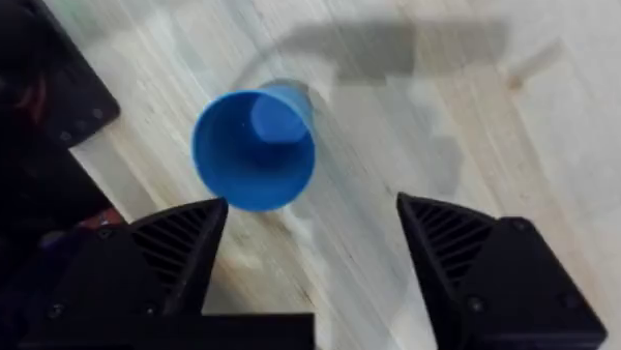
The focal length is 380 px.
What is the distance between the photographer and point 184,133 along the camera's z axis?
0.332m

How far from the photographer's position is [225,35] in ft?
0.993

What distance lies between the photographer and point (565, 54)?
0.942ft

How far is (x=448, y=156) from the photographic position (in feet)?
1.051

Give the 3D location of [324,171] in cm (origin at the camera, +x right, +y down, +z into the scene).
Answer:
(1.2, -0.3, 33.4)

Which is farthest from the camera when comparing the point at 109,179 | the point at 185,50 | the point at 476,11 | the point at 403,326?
the point at 403,326

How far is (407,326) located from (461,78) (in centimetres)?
24.6

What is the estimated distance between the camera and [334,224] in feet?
1.150

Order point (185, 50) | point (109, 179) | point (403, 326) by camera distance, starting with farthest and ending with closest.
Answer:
point (403, 326) → point (109, 179) → point (185, 50)

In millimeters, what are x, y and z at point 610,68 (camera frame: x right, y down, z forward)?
(226, -80, 288)

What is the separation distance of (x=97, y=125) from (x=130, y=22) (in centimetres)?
9.0

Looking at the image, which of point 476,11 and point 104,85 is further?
point 104,85

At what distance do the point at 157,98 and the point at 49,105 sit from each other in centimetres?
8.7

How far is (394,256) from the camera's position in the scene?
356mm

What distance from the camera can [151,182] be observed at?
1.150 feet

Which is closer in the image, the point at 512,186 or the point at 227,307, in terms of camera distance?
the point at 512,186

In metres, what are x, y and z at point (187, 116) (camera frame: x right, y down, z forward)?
(-0.106, -0.051, 0.327)

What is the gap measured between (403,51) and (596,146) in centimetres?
17.5

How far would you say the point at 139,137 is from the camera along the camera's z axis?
33.7 centimetres

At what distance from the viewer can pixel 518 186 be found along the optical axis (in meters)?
0.324

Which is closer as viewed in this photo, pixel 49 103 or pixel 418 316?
pixel 49 103

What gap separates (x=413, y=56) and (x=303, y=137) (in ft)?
0.352

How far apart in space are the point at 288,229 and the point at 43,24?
26.2cm
